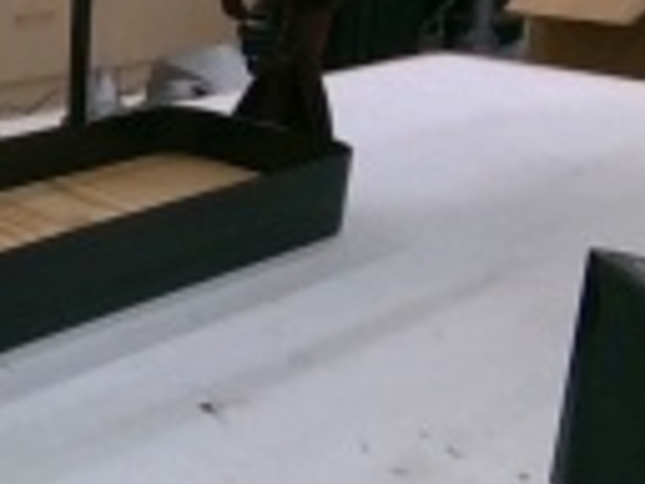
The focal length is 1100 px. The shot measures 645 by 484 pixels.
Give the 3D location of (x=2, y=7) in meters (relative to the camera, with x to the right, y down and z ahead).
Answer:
(-0.873, -0.648, 2.908)

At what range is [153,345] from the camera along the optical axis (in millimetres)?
317

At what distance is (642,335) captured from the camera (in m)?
0.10

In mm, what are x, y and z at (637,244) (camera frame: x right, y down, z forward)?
(109, 1, 441)

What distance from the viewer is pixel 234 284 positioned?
36.4 cm

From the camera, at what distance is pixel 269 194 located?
0.38m

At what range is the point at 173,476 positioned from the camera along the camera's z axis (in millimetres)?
254

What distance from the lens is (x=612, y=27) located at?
7.539 ft

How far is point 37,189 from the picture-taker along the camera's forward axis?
411 millimetres

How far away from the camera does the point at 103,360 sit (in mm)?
305

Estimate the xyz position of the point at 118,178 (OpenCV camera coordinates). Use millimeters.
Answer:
(-81, -25, 431)

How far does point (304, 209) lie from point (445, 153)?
0.17 meters

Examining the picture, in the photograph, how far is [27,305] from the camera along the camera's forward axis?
0.30m

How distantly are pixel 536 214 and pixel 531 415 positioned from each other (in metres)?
0.18
